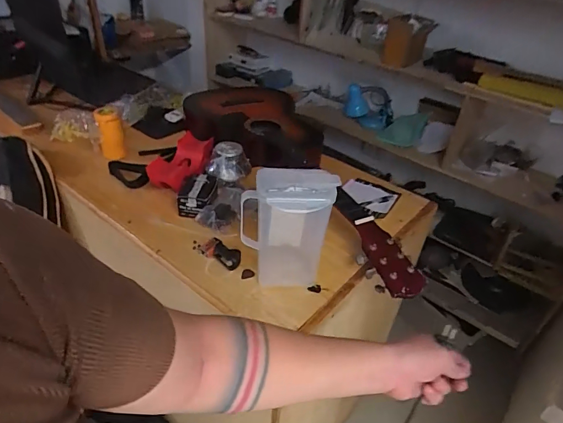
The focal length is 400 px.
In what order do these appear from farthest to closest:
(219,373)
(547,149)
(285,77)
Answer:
(285,77) > (547,149) > (219,373)

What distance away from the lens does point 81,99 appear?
1291 mm

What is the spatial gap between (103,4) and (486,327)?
2.438 metres

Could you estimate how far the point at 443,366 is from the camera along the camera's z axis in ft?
1.706

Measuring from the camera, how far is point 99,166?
41.94 inches

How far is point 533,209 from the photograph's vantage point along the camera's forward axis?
1597 millimetres

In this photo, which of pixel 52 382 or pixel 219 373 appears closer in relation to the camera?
pixel 52 382

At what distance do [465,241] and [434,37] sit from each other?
89.9cm

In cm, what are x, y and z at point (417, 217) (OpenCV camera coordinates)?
(34.6, 1.7, 99.7)

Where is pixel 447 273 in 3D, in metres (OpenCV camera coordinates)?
(0.798, 0.296, 1.870)

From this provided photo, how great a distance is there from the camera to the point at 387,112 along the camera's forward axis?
6.242 ft

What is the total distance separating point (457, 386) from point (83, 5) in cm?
179.2

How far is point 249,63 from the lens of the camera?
2.248 metres

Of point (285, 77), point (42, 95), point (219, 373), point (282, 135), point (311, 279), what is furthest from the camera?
point (285, 77)

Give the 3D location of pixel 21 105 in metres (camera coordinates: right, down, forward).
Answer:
(-0.835, -0.339, 1.308)

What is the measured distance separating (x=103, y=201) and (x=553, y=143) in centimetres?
167.2

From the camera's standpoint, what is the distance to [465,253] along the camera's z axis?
178.9 centimetres

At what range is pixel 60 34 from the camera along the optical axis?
118.1cm

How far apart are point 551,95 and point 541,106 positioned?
0.230 feet

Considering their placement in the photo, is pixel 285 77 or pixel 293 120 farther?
pixel 285 77

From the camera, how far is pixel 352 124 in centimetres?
192.2

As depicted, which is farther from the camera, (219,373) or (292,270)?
(292,270)

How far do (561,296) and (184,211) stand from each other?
1.547 metres
